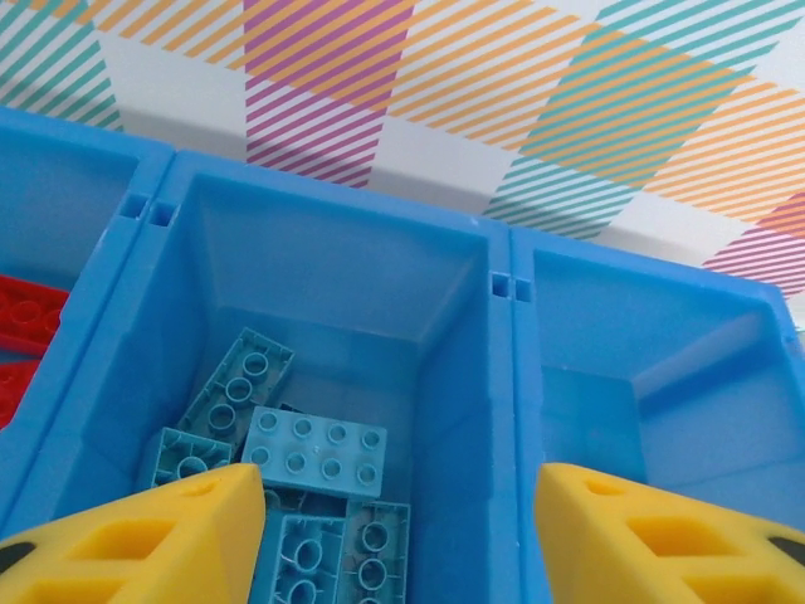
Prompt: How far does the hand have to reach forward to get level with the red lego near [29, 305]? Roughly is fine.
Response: 0.15 meters

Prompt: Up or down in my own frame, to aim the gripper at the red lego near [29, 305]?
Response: down

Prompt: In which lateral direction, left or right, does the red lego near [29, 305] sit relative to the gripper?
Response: left

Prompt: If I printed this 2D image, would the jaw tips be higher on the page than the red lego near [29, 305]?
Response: no

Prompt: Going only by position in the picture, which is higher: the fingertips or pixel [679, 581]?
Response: the fingertips

